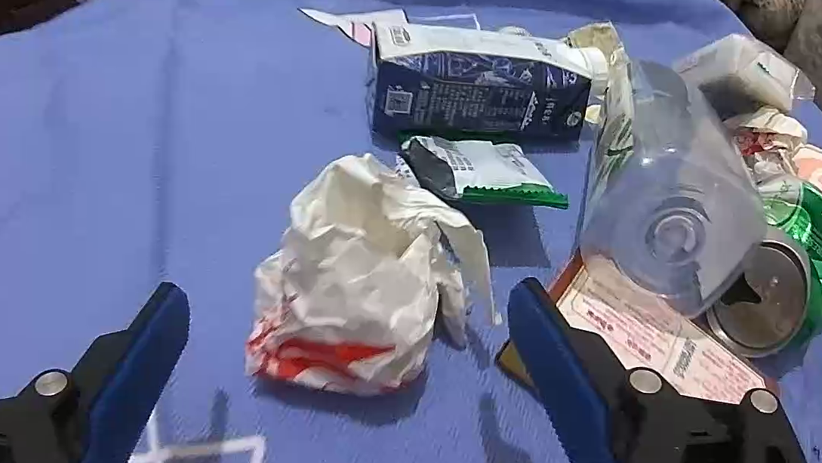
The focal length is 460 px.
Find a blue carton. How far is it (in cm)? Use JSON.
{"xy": [433, 78], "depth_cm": 21.3}
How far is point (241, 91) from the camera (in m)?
0.26
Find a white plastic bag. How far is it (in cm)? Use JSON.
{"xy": [358, 280], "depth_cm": 11.9}
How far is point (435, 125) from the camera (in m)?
0.23
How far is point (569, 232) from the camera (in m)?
0.20
